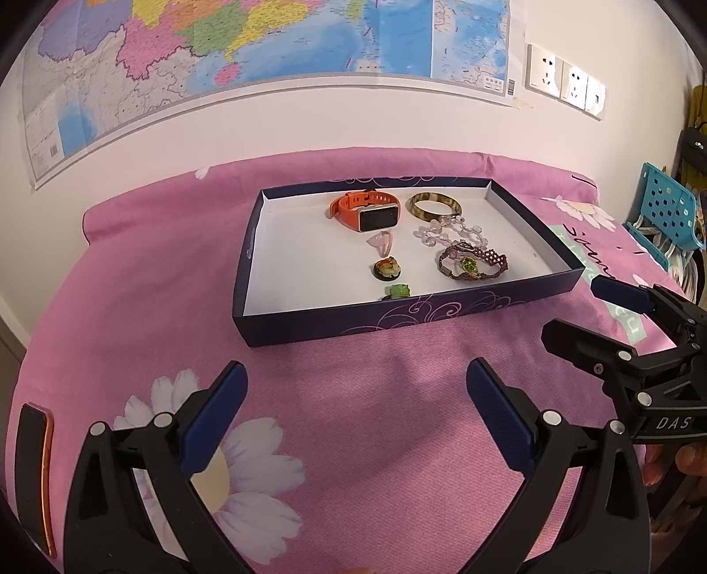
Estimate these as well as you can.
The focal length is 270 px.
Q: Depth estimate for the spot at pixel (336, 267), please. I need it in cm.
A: 22.7 cm
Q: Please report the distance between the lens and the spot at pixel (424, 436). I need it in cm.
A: 13.0 cm
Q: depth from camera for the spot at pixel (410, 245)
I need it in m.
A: 0.251 m
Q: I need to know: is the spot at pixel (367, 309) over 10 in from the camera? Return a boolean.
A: false
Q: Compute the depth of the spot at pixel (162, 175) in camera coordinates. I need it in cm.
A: 31.7 cm
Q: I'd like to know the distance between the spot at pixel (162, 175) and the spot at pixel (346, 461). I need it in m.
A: 0.440 m
